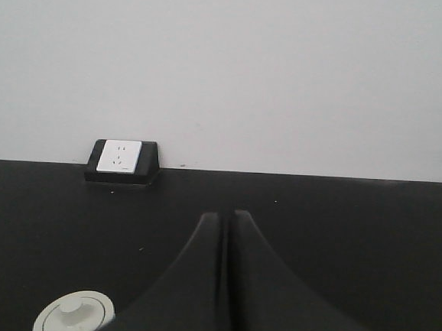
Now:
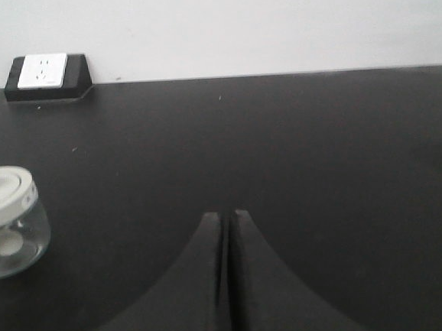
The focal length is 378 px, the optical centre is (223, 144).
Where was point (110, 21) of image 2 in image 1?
[183, 117]
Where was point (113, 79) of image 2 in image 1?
[178, 165]
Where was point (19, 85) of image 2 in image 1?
[97, 169]
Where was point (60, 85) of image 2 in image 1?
[132, 172]
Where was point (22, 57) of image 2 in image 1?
[103, 140]
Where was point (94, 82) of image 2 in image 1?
[161, 167]
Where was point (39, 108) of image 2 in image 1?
[112, 192]
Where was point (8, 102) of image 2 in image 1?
[87, 181]
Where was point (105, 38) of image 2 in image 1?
[177, 131]
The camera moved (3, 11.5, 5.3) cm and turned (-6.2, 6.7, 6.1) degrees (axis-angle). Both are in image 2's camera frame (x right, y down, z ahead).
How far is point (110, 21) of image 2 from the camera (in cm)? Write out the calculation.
Match in image 1: (183, 117)
Lens distortion: small
With the camera's turn undone = (183, 117) rotated by (6.2, -6.7, -6.1) degrees = (132, 81)
Parallax in y = 81 - 21 = 60 px
Pixels from centre = 81 - 144 = -63 px
Depth = (focal length * move down - pixels from centre * move ahead) / parallax = (378 * 11.5 - (-63) * 5.3) / 60 = (4347 - (-333.9)) / 60 = 4680.9 / 60 = 78.0 cm
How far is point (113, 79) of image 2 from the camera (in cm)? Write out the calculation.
Match in image 1: (178, 165)
Lens distortion: small
With the camera's turn undone = (178, 165) rotated by (6.2, -6.7, -6.1) degrees = (133, 131)
Parallax in y = 131 - 79 = 52 px
Pixels from centre = 131 - 144 = -13 px
Depth = (focal length * move down - pixels from centre * move ahead) / parallax = (378 * 11.5 - (-13) * 5.3) / 52 = (4347 - (-68.9)) / 52 = 4415.9 / 52 = 84.9 cm
